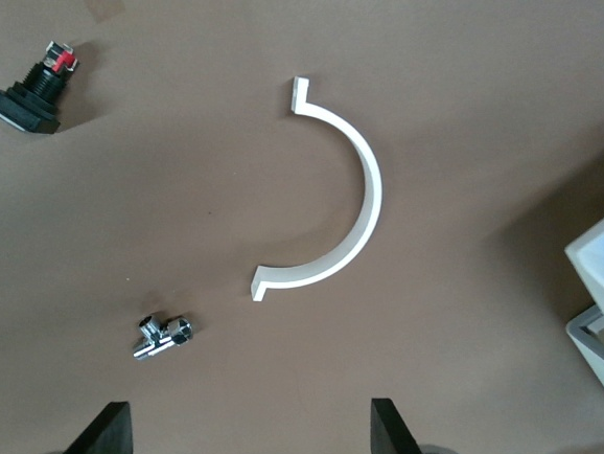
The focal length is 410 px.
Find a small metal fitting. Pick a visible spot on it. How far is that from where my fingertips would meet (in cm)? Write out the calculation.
Where the fingertips would meet: at (253, 408), depth ≈ 16.4 cm
Small metal fitting: at (175, 332), depth ≈ 38.1 cm
Forward = object depth - fingertip depth = 38.1 - 16.4 = 21.7 cm
Right of the fingertips ≈ -8.8 cm
Down from the fingertips ≈ 1.0 cm
Straight-line distance = sqrt(forward^2 + right^2 + down^2) = sqrt(21.7^2 + (-8.8)^2 + 1.0^2) = 23.4 cm
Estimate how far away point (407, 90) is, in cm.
32.5
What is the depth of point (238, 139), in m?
0.33
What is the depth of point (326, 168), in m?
0.35
